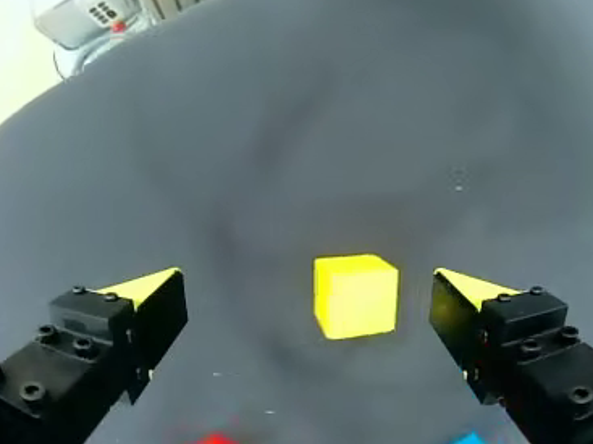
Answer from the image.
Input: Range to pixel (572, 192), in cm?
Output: 18.2 cm or so.
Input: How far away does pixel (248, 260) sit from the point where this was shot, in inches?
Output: Estimated at 6.4 in.
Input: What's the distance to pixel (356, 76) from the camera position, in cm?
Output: It's roughly 15.5 cm from the lens.
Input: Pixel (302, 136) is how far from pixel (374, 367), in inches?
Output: About 5.2 in, straight-line.
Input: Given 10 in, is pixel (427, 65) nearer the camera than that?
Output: Yes.
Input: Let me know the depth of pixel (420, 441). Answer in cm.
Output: I'd estimate 19.4 cm.
